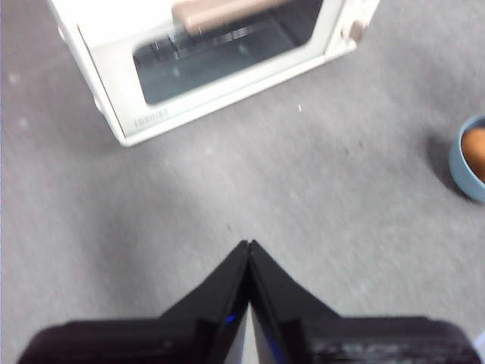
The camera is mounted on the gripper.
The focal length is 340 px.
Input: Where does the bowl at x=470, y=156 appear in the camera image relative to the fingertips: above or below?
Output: above
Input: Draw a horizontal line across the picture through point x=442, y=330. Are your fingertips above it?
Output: yes
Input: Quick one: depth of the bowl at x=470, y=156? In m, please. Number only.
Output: 0.428
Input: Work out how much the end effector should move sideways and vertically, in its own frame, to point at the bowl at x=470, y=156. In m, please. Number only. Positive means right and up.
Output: [+0.274, -0.049]
